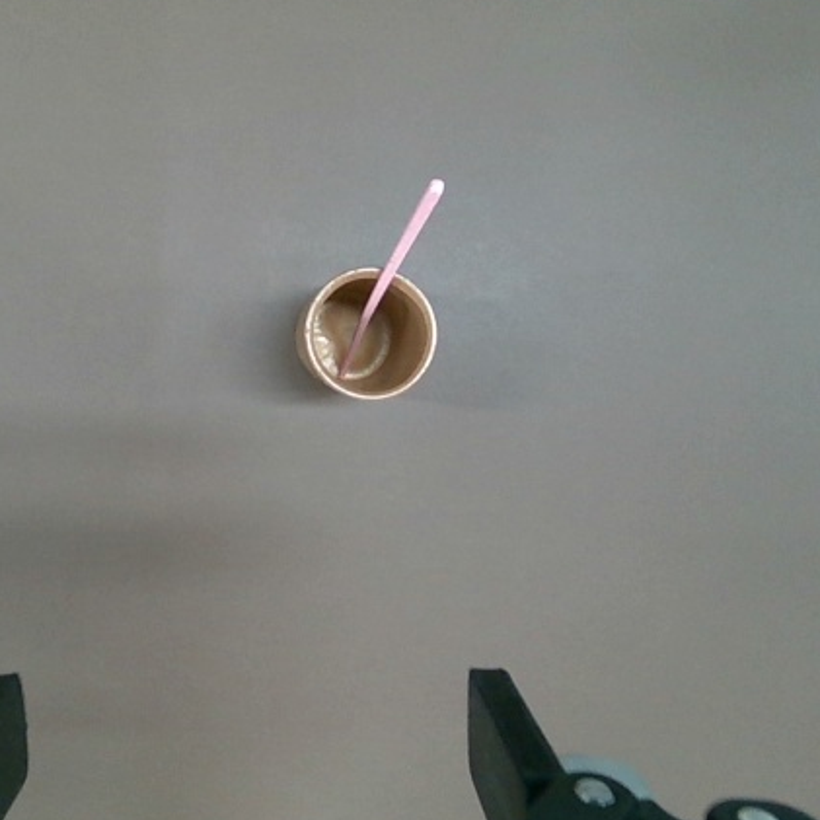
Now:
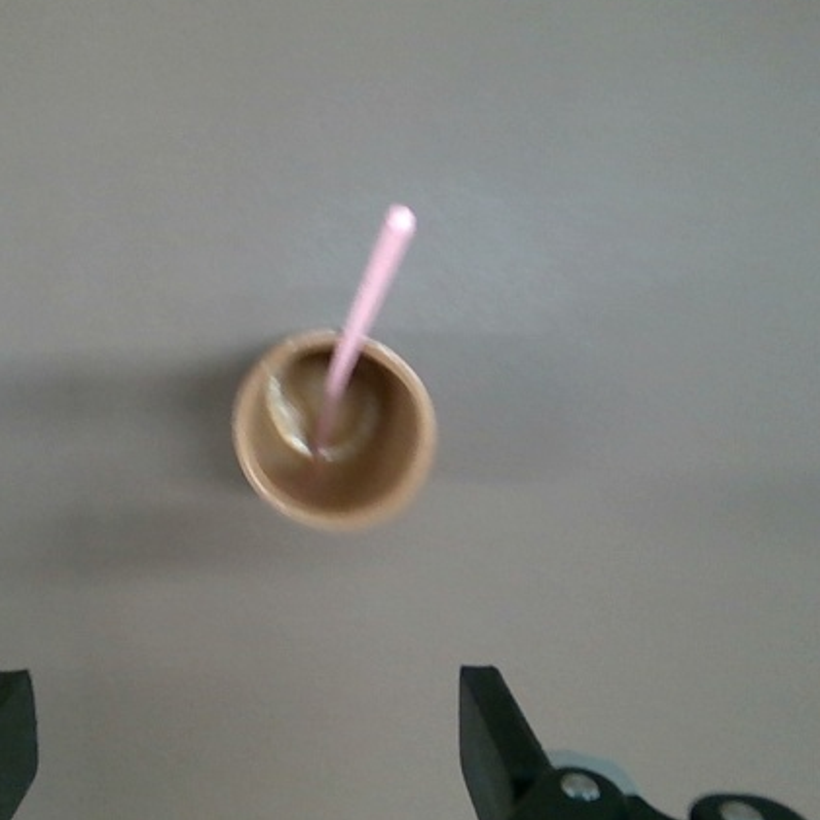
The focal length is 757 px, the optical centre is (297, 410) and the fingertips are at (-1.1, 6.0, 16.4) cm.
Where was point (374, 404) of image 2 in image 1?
[389, 337]
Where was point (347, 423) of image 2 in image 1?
[366, 353]
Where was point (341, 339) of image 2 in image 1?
[384, 272]
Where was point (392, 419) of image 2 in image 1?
[403, 344]
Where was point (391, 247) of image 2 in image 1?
[429, 203]
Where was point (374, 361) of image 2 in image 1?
[399, 293]
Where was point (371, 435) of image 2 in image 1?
[384, 360]
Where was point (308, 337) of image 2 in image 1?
[355, 273]
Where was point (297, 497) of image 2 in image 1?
[337, 384]
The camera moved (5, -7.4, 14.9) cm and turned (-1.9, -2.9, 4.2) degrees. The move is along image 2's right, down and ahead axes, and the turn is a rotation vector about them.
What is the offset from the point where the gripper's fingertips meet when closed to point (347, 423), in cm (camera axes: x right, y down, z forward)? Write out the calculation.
Match in image 1: (366, 353)
Lens distortion: small
With the camera's turn undone = (366, 353) rotated by (1.9, 2.9, -4.2) degrees = (400, 321)
Shift in y = 321 - 423 = -102 px
Pixels from centre = 321 - 410 = -89 px
Depth = (focal length × move down - pixels from centre × move ahead) / shift = (757 × (-7.4) - (-89) × 14.9) / (-102) = (-5601.8 - (-1326.1)) / (-102) = -4275.7 / (-102) = 41.9 cm
Right of the camera = (x - centre x) × depth / focal length = (347 - 297) × 41.9 / 757 = 2.8 cm
Down from the camera = (y - centre y) × depth / focal length = (423 - 410) × 41.9 / 757 = 0.7 cm
Offset = (right, down, depth) - fingertips = (2.8, 0.7, 41.9) - (-1.1, 6.0, 16.4) = (3.9, -5.3, 25.5) cm
Between the fingers? no
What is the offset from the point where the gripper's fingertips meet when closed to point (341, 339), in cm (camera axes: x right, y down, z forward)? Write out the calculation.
Match in image 1: (384, 272)
Lens distortion: small
With the camera's turn undone = (384, 272) rotated by (1.9, 2.9, -4.2) degrees = (412, 237)
Shift in y = 237 - 339 = -102 px
Pixels from centre = 237 - 410 = -173 px
Depth = (focal length × move down - pixels from centre × move ahead) / shift = (757 × (-7.4) - (-173) × 14.9) / (-102) = (-5601.8 - (-2577.7)) / (-102) = -3024.1 / (-102) = 29.6 cm
Right of the camera = (x - centre x) × depth / focal length = (341 - 297) × 29.6 / 757 = 1.7 cm
Down from the camera = (y - centre y) × depth / focal length = (339 - 410) × 29.6 / 757 = -2.8 cm
Offset = (right, down, depth) - fingertips = (1.7, -2.8, 29.6) - (-1.1, 6.0, 16.4) = (2.8, -8.8, 13.2) cm
Between the fingers? no
